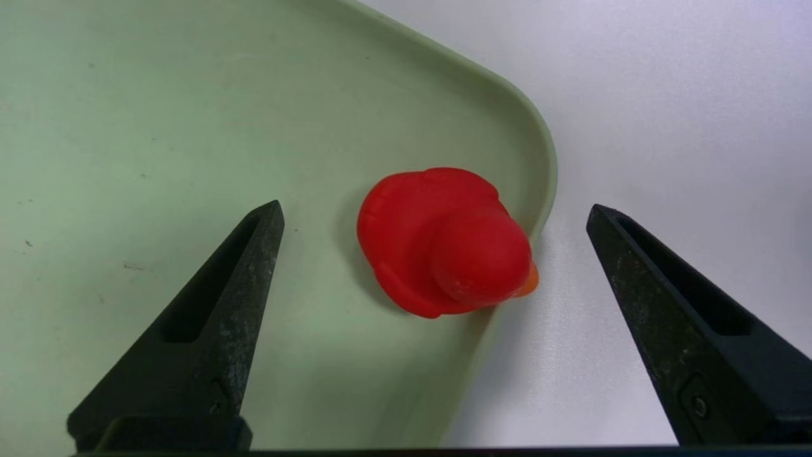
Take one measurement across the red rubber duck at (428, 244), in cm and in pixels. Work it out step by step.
Actual size ≈ 4.3 cm
Edges: (370, 264), (510, 217)
Apparent size = √((510 - 370)² + (264 - 217)²) = 148 px
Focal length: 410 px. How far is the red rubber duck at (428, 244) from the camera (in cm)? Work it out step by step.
Depth = focal length · actual size / apparent size = 410 · 4.3 / 148 = 11.9 cm
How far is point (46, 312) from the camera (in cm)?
13.2
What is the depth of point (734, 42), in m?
0.155
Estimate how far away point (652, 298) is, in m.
0.090
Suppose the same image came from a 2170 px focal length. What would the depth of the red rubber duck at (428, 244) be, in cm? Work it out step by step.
Depth = focal length · actual size / apparent size = 2170 · 4.3 / 148 = 63.0 cm
